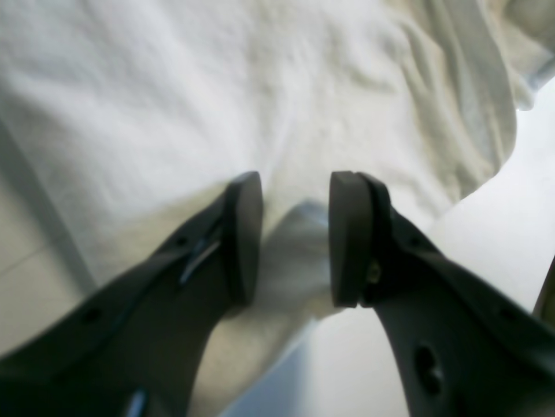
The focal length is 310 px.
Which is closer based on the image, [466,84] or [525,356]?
[525,356]

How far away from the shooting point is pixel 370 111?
6.34 inches

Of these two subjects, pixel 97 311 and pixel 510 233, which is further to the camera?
pixel 510 233

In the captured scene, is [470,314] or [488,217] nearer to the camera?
[470,314]

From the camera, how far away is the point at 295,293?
119 millimetres

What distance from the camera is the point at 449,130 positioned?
0.634 feet

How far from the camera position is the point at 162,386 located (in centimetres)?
7.1

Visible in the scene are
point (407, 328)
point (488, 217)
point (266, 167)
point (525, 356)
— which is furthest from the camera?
point (488, 217)

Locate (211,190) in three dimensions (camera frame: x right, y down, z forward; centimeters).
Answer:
(-2.5, -0.7, 12.3)

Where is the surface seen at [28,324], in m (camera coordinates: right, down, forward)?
(-0.068, 0.032, 0.091)

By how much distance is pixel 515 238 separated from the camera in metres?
0.210

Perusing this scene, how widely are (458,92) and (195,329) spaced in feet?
0.716

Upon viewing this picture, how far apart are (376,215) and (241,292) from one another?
0.152 ft

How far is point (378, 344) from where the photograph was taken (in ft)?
0.441

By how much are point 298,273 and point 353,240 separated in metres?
0.038

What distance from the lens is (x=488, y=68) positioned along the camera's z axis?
20.1cm

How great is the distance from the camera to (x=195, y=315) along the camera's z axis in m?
0.082

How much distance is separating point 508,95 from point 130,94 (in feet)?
0.751

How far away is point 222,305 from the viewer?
9.5 cm

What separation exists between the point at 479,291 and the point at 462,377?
0.018 metres

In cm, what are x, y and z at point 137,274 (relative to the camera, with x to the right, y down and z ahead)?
(-2.9, 1.4, 6.9)

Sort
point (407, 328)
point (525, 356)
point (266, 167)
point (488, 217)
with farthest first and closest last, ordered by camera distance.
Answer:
point (488, 217) > point (266, 167) > point (407, 328) > point (525, 356)
